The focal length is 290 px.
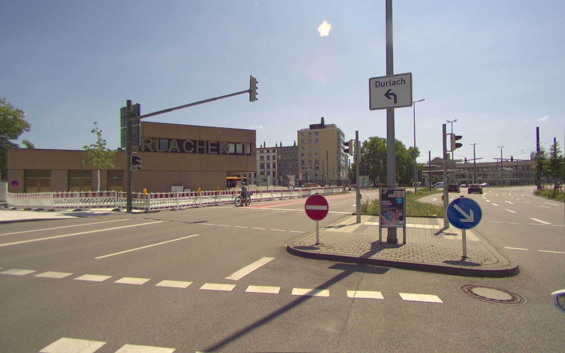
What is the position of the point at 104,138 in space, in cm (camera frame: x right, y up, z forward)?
(-1307, 279, 2106)

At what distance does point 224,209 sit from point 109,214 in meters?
5.34

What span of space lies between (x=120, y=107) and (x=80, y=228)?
36.0 ft

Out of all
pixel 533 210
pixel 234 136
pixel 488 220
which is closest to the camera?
pixel 488 220

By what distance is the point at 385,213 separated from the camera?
6.74 metres

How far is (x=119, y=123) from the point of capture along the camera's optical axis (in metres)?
17.6

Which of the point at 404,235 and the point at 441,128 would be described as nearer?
the point at 404,235

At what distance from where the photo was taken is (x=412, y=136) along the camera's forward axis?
38752 millimetres

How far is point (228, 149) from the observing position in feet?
108

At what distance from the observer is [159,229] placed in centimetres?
895

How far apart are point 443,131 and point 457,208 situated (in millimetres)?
5604

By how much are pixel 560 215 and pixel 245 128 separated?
27296 millimetres

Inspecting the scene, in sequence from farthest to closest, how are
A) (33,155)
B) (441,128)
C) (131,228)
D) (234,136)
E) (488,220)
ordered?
(234,136)
(33,155)
(488,220)
(441,128)
(131,228)

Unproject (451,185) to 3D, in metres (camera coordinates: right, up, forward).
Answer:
(28.16, -1.17, 49.00)

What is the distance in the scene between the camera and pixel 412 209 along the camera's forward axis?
1398 centimetres

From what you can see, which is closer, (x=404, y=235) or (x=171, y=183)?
(x=404, y=235)

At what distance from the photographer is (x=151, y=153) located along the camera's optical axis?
28868 mm

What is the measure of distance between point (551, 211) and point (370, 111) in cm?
1580

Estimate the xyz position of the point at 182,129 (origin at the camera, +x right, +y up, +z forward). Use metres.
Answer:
(-10.64, 4.91, 30.29)

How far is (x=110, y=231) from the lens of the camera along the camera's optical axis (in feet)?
27.4

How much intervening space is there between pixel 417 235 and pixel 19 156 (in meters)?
30.9

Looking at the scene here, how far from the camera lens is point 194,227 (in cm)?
931

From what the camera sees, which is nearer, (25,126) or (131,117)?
(131,117)
